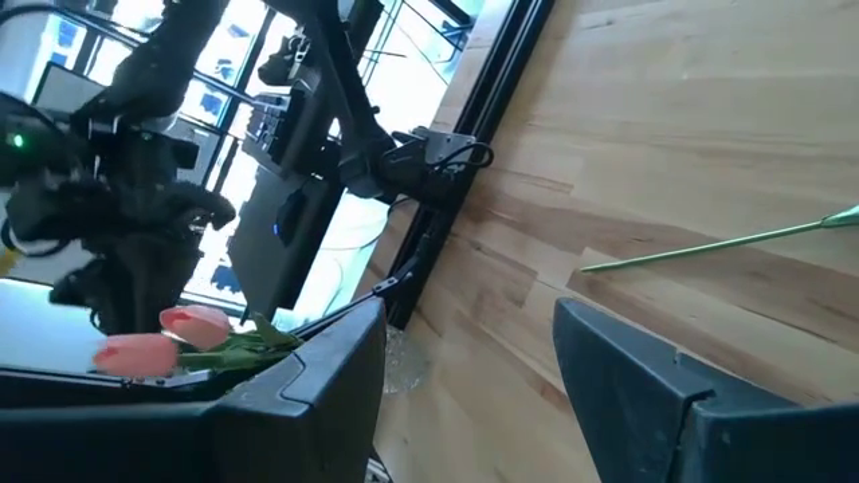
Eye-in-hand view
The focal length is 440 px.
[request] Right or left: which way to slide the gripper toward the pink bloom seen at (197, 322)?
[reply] left
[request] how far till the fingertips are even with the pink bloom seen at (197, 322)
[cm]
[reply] 17.5 centimetres
